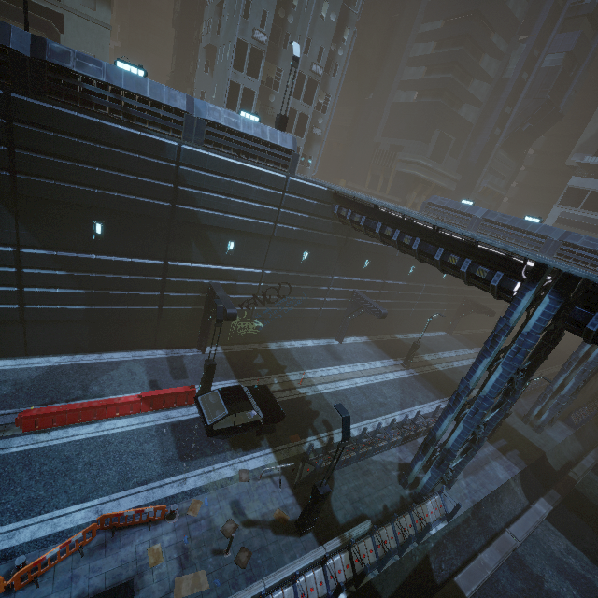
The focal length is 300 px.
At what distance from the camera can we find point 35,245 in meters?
13.4

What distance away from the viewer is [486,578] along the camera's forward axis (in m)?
13.0

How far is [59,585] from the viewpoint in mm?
8570

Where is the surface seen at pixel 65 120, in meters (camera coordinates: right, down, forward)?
(-9.22, -7.08, 11.83)

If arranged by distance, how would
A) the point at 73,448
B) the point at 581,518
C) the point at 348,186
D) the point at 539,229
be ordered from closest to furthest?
1. the point at 73,448
2. the point at 581,518
3. the point at 539,229
4. the point at 348,186

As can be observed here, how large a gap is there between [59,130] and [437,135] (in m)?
42.9

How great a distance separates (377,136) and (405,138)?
503 centimetres

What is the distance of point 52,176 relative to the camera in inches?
489

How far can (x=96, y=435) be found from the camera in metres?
12.8

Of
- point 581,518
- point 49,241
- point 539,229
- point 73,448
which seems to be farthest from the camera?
point 539,229

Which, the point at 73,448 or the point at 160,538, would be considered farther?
the point at 73,448

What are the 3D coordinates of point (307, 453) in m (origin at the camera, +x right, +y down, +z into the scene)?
(0.42, 7.38, 14.27)

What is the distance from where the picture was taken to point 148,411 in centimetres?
1453

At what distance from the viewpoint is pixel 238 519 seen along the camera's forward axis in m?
11.5

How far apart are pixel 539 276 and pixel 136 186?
17.0 metres

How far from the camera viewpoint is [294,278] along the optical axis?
69.9 ft

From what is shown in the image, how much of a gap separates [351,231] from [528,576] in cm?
2061

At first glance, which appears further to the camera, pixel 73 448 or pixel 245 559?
pixel 73 448

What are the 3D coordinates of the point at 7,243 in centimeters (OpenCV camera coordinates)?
(-1256, -240, 1291)

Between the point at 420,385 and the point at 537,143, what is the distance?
59243 mm

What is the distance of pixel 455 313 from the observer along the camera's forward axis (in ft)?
117

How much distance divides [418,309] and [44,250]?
30211mm

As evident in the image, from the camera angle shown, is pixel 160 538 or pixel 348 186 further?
pixel 348 186
